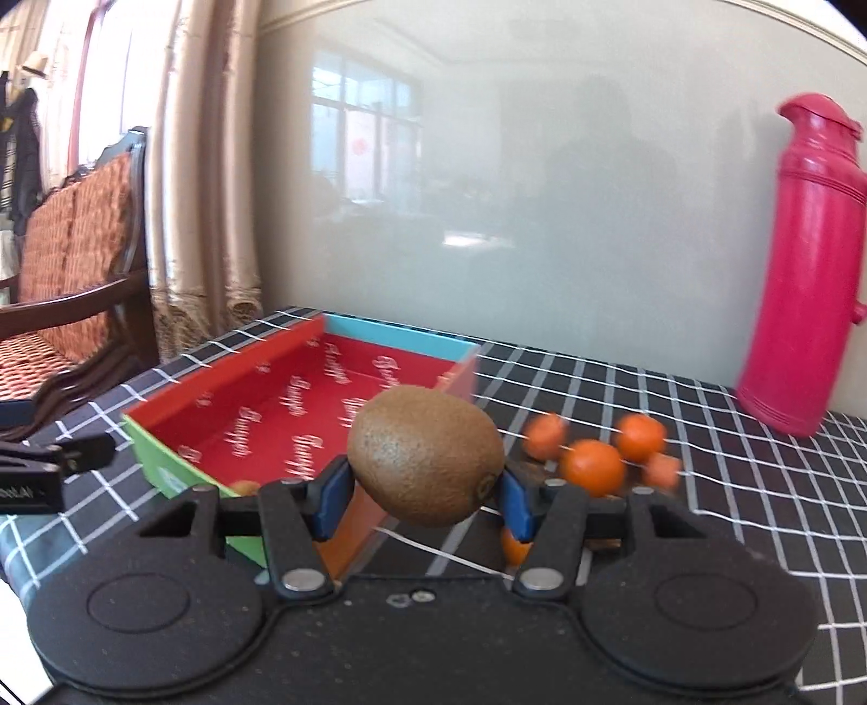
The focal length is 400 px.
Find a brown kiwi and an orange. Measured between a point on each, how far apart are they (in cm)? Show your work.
Brown kiwi: at (422, 451), depth ≈ 11.1 cm
Orange: at (594, 466), depth ≈ 23.7 cm
Gap across the image ≈ 11.6 cm
Depth gap = 23.7 - 11.1 = 12.6 cm
Distance = √(gap across the image² + depth gap²) = √(11.6² + 12.6²) = 17.1 cm
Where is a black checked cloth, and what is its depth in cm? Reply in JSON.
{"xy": [759, 493], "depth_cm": 23.6}
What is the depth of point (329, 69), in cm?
50.7
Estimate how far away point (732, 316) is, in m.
0.40
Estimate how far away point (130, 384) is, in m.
0.36
